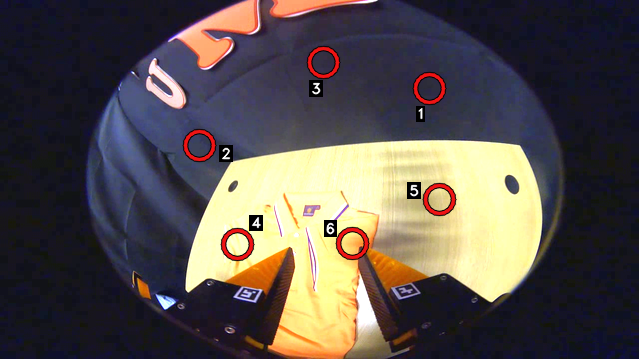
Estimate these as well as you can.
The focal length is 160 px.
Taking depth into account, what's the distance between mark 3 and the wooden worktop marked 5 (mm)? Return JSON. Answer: {"answer_mm": 332}
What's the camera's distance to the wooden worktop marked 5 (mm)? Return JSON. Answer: {"answer_mm": 239}
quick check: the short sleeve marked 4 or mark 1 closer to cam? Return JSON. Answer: {"answer": "mark 1"}
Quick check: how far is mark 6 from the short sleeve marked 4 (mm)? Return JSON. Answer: {"answer_mm": 297}
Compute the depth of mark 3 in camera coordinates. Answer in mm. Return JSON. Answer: {"answer_mm": 183}
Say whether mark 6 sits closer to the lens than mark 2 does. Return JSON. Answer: {"answer": true}
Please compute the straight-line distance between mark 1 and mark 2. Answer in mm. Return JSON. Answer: {"answer_mm": 761}
